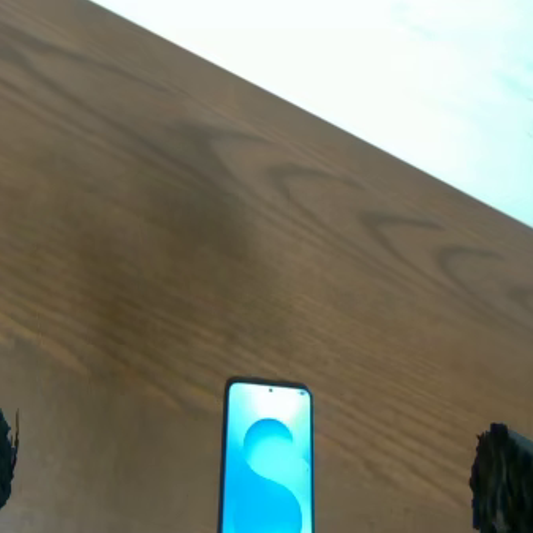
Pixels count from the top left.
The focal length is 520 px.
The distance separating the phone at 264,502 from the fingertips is 326mm.
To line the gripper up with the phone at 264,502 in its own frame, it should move 17mm right and 254mm down.
